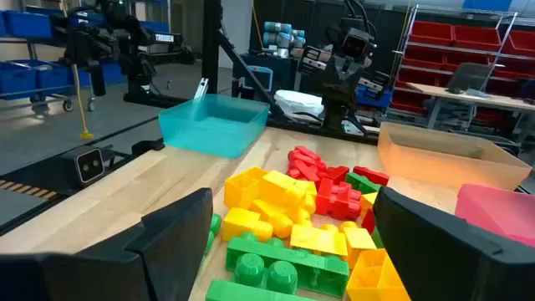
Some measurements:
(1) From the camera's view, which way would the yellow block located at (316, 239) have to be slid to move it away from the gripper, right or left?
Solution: right
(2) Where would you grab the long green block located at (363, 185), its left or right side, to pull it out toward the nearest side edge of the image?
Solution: right
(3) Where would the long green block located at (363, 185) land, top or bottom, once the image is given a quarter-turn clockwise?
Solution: bottom
